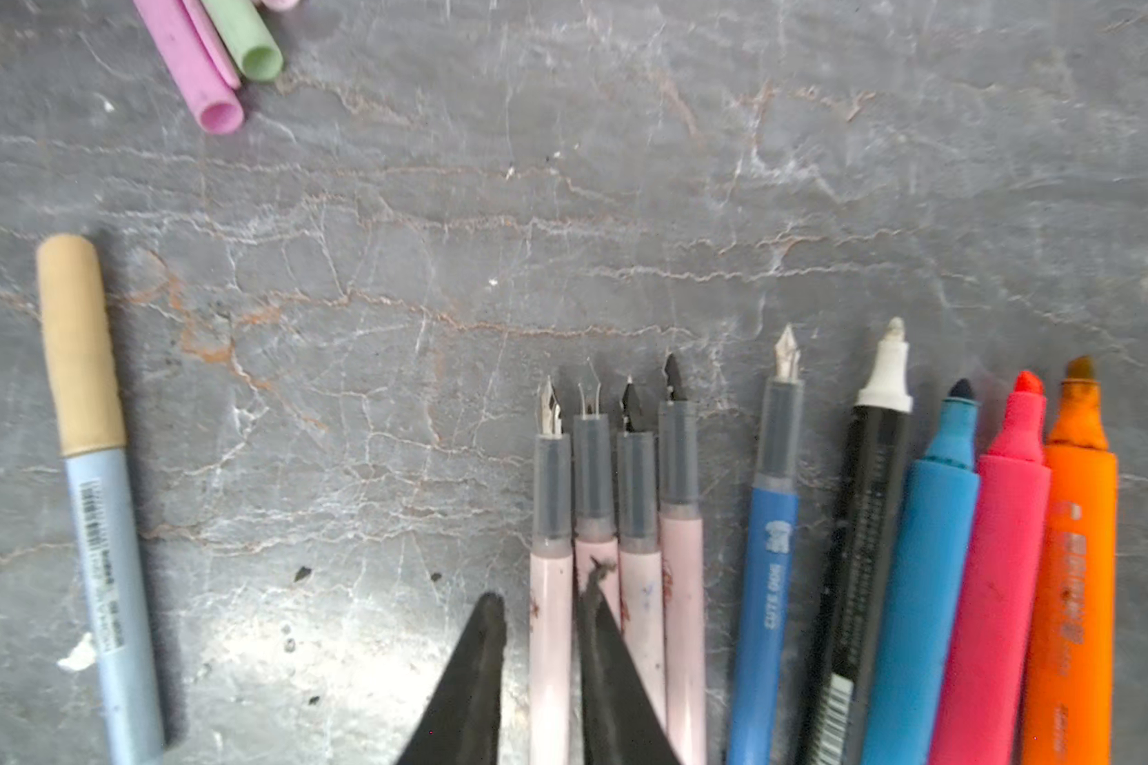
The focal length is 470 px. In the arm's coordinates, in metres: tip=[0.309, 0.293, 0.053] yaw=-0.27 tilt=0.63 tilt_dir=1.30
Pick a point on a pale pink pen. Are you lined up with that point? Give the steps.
Pale pink pen: pixel (551, 572)
Going straight down, the gripper lands at: (535, 580)
Offset right in the image ≈ 0.004 m
Offset up in the image ≈ 0.002 m
Image right, in the arm's axes = (cos(yaw), sin(yaw)) = (cos(-0.27), sin(-0.27)) = (0.964, -0.267)
Image up, in the arm's axes = (-sin(yaw), cos(yaw)) = (0.267, 0.964)
Move = offset right · image right + offset up · image up = 0.004 · (0.964, -0.267) + 0.002 · (0.267, 0.964) = (0.004, 0.001) m
Goal = tip + move = (0.309, 0.293) + (0.004, 0.001) = (0.313, 0.294) m
Distance to move = √(0.004² + 0.001²) = 0.004 m
Lined up (within 0.02 m)? 0.004 < 0.02, so yes
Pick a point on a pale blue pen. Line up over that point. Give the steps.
Pale blue pen: pixel (99, 531)
Going straight down, the gripper lands at: (535, 580)
Offset right in the image ≈ -0.117 m
Offset up in the image ≈ 0.012 m
Image right, in the arm's axes = (cos(yaw), sin(yaw)) = (cos(-0.27), sin(-0.27)) = (0.964, -0.267)
Image up, in the arm's axes = (-sin(yaw), cos(yaw)) = (0.267, 0.964)
Move = offset right · image right + offset up · image up = -0.117 · (0.964, -0.267) + 0.012 · (0.267, 0.964) = (-0.110, 0.043) m
Goal = tip + move = (0.309, 0.293) + (-0.110, 0.043) = (0.199, 0.336) m
Distance to move = √((-0.110)² + 0.043²) = 0.118 m
Lined up before the move (within 0.02 m)? 0.118 ≥ 0.02, so no
